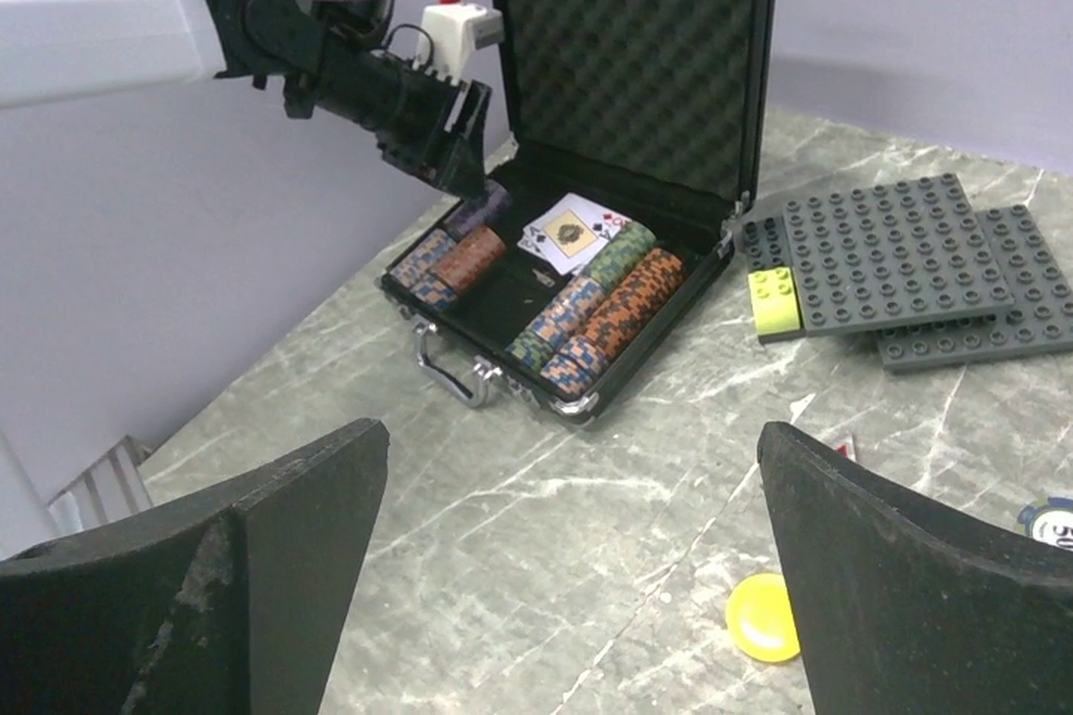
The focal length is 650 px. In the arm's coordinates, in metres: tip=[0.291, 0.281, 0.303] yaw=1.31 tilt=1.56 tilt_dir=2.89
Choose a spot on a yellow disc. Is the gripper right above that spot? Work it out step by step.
Yellow disc: at (760, 614)
Where the gripper would land: (751, 701)
Gap right in the picture ≈ 0.014 m
Gap up in the picture ≈ 0.045 m
Picture right, in the arm's axes = (cos(yaw), sin(yaw)) = (cos(1.31), sin(1.31)) = (0.258, 0.966)
Picture up, in the arm's axes = (-sin(yaw), cos(yaw)) = (-0.966, 0.258)
Move = gap right * picture right + gap up * picture up = 0.014 * (0.258, 0.966) + 0.045 * (-0.966, 0.258) = (-0.040, 0.025) m
Goal = tip + move = (0.291, 0.281) + (-0.040, 0.025) = (0.251, 0.306) m
Distance to move = sqrt((-0.040)^2 + 0.025^2) = 0.047 m
Lined up (within 0.02 m)? 0.047 >= 0.02, so no
